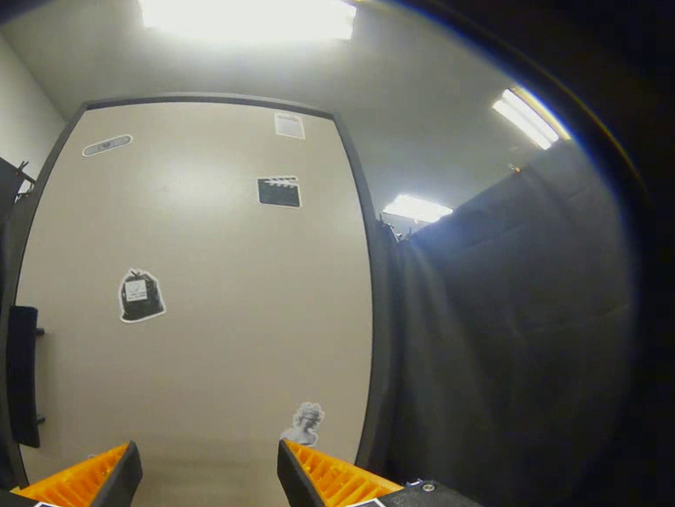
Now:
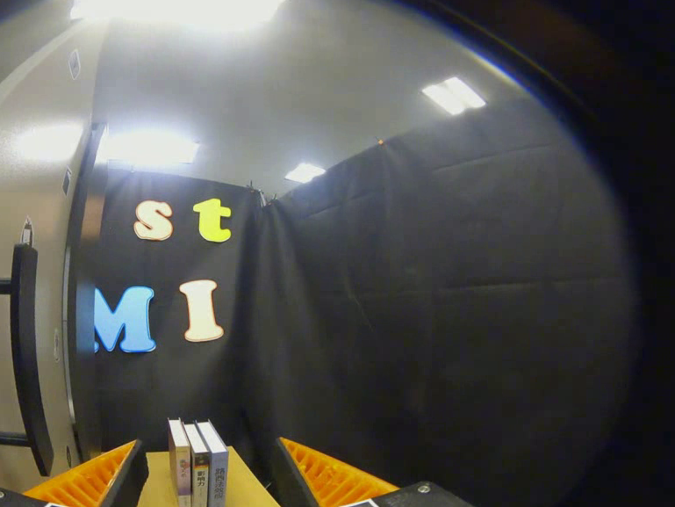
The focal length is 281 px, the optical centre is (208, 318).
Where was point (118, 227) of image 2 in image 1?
hidden
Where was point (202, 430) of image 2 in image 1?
hidden
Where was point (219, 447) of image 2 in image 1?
hidden
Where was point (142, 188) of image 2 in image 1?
hidden
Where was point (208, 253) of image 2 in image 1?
hidden
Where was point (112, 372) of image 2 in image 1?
hidden
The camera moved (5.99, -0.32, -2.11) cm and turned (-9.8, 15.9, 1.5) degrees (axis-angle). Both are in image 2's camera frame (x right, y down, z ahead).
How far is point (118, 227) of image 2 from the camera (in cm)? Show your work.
Same point in image 1: hidden, so can't triangulate
Estimated depth ≈ 104.5 cm
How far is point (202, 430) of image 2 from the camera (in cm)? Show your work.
Same point in image 1: hidden, so can't triangulate
Estimated depth ≈ 53.9 cm
